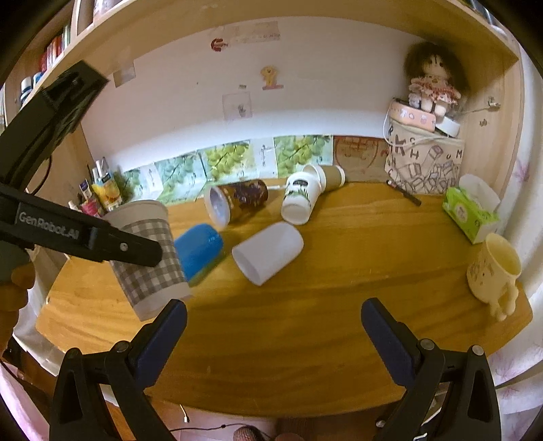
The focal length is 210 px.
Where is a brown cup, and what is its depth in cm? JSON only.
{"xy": [229, 203], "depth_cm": 36.2}
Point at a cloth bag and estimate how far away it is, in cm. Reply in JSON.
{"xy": [423, 163], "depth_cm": 37.4}
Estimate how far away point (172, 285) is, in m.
0.14
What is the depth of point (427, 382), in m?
0.04
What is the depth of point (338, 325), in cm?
23.8
